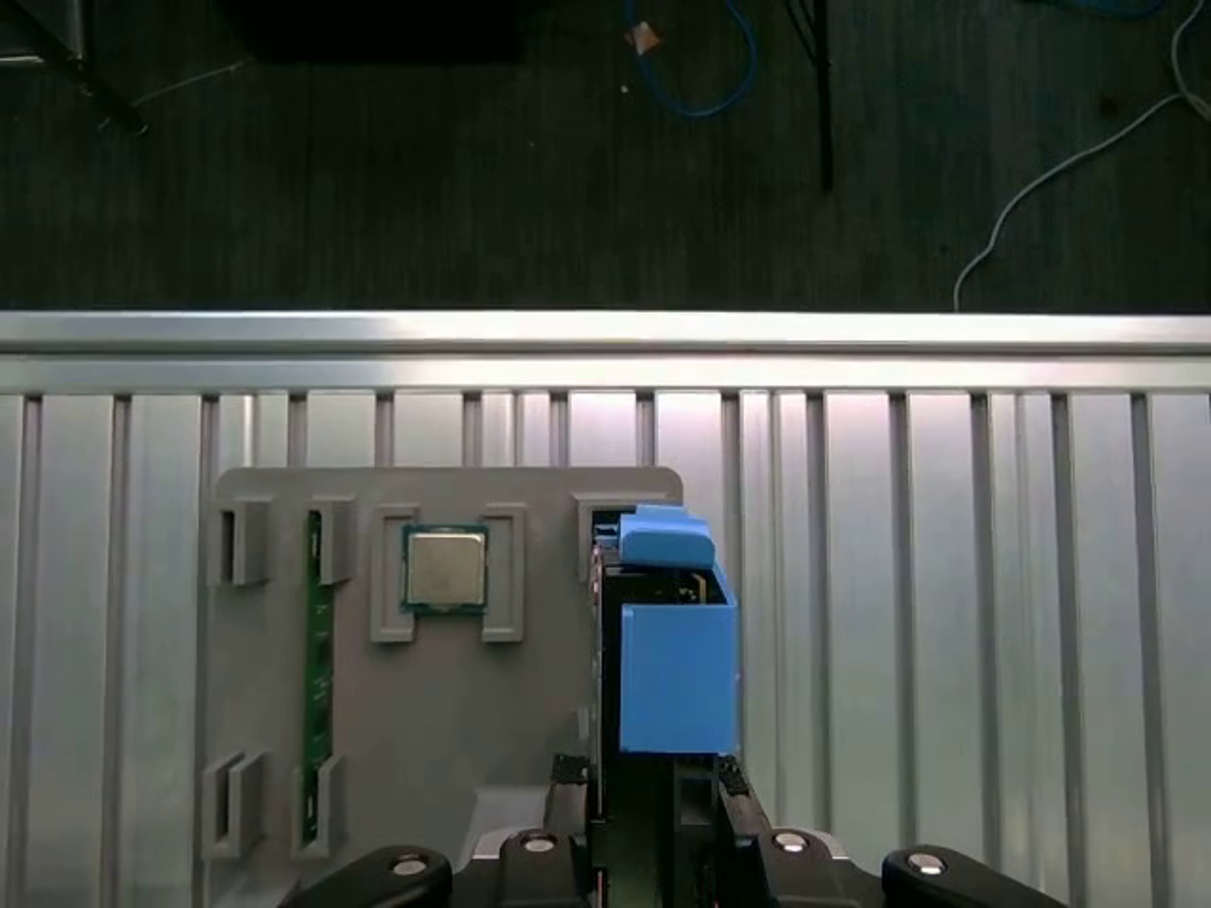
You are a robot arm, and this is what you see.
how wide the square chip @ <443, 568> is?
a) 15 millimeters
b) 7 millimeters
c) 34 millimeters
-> c)
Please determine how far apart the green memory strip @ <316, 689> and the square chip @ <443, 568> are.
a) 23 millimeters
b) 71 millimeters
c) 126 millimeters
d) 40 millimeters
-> b)
